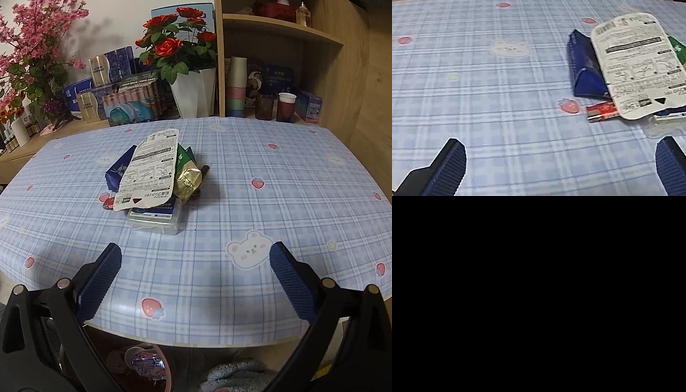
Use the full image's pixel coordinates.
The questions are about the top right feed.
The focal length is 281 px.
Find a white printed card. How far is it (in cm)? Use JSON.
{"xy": [640, 64], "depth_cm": 36.8}
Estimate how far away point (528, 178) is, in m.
0.266
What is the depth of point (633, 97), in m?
0.330
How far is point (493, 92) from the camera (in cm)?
36.3
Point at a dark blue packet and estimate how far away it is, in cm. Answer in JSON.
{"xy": [582, 64], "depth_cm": 37.0}
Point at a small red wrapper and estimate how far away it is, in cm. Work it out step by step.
Location: (602, 110)
Edges: (586, 115), (616, 108)
Apparent span = sqrt((616 - 586)**2 + (115 - 108)**2) = 31 px
True span ~ 3.7 cm
Depth = focal length * true span / apparent span = 281 * 3.7 / 31 = 33.5 cm
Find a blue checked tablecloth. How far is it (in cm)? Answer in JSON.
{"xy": [469, 108], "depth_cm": 33.5}
